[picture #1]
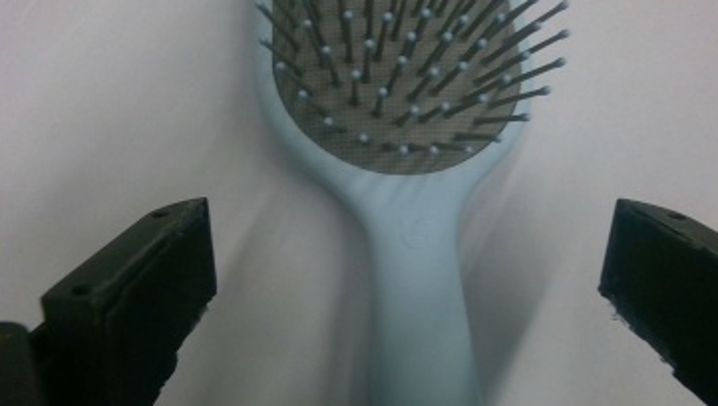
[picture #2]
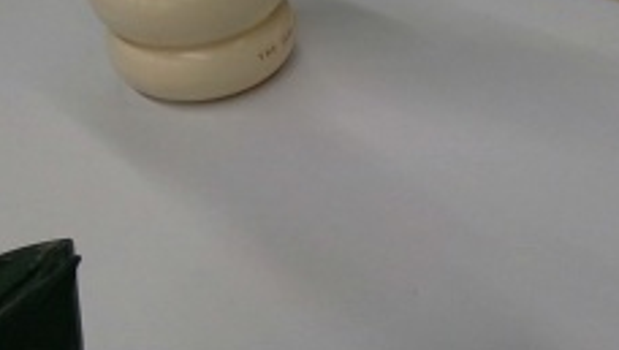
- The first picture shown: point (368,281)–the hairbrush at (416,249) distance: 2 centimetres.
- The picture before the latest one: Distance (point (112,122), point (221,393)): 8 centimetres.
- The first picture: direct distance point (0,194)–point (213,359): 7 centimetres.
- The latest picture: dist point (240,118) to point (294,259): 10 centimetres.
